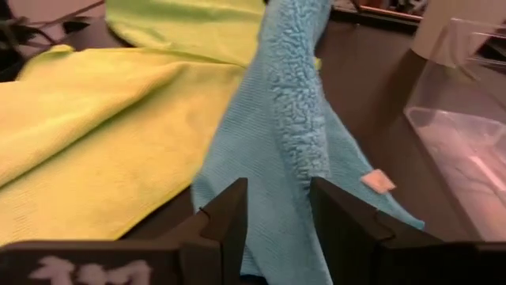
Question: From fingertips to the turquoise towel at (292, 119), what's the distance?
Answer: 34 mm from the fingertips.

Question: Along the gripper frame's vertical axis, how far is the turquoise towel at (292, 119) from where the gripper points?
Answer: It's 23 mm up in the gripper's frame.

